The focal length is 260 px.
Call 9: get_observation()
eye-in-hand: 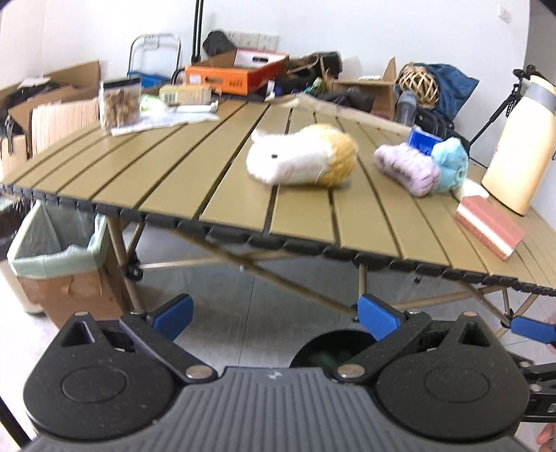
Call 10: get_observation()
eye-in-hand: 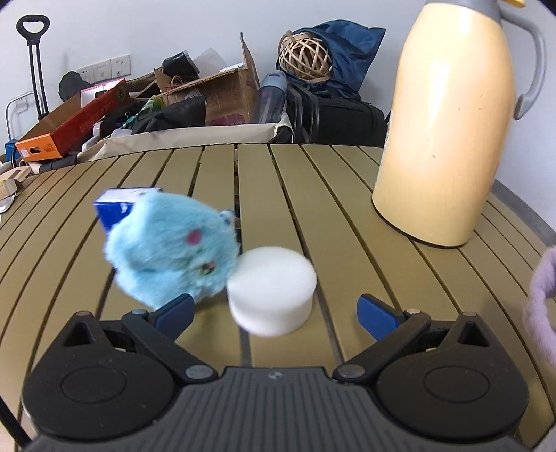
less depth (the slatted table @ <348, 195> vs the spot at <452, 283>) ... spot at <452, 283>
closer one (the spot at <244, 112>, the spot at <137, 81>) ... spot at <244, 112>
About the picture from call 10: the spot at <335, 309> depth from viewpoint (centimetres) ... 18.6
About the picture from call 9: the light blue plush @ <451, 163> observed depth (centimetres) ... 31.5
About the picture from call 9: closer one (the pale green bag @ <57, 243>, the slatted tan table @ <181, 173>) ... slatted tan table
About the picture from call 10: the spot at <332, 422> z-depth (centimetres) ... 4.2
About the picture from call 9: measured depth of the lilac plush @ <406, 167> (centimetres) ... 30.6
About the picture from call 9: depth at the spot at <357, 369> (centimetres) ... 6.0
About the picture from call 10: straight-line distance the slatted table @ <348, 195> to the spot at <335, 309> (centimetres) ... 17.9
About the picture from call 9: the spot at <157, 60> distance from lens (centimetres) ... 100.0
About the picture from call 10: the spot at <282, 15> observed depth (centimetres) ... 72.7
